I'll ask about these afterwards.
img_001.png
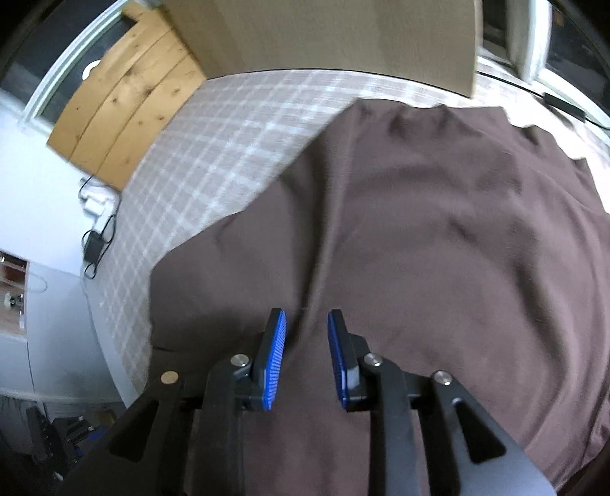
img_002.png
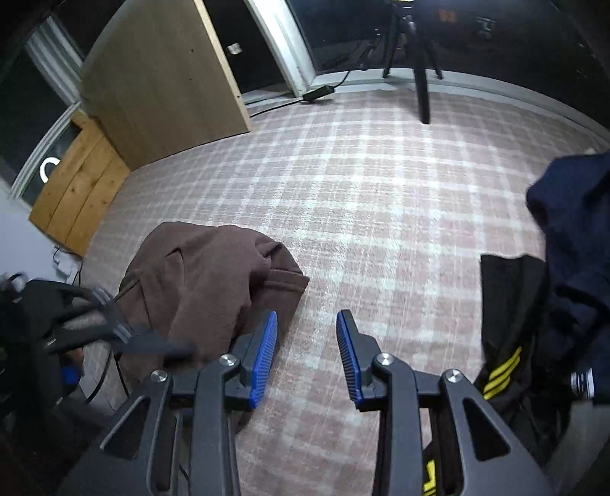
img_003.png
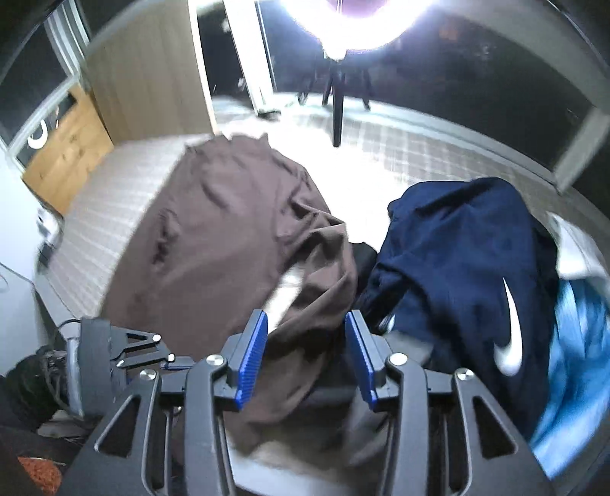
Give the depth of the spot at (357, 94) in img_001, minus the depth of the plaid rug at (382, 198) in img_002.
-6.3 centimeters

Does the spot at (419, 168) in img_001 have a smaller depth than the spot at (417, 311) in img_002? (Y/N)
Y

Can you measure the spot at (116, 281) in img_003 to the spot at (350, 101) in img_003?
approx. 68.4 centimeters

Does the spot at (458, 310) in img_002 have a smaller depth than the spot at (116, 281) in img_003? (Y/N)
Y

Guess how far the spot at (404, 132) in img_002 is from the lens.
approx. 34.9 centimeters

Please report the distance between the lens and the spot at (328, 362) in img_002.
approx. 22.7 centimeters

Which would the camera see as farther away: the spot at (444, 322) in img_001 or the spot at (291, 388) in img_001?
the spot at (291, 388) in img_001

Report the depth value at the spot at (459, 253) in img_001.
approx. 14.5 centimeters

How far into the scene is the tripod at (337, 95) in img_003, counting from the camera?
approx. 37.5 centimeters

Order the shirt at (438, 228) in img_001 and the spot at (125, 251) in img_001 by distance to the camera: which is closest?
the shirt at (438, 228) in img_001

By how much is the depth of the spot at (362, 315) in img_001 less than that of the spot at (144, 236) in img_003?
26.0 centimeters

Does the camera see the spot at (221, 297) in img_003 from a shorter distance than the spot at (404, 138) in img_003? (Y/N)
Y

